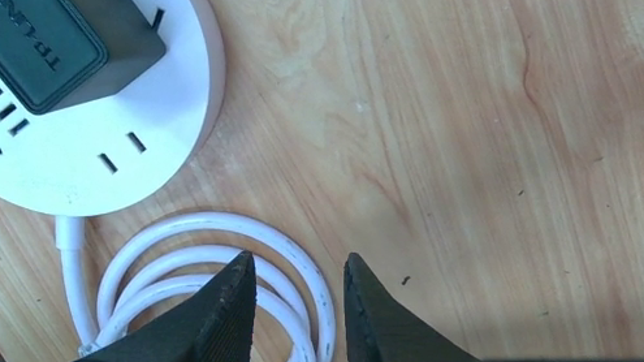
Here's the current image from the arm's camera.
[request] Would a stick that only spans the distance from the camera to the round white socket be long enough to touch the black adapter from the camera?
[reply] yes
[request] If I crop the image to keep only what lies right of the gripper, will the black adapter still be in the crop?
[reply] no
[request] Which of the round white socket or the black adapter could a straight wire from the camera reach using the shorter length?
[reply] the black adapter
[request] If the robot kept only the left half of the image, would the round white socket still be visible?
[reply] yes
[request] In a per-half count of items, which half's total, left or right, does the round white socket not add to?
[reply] right
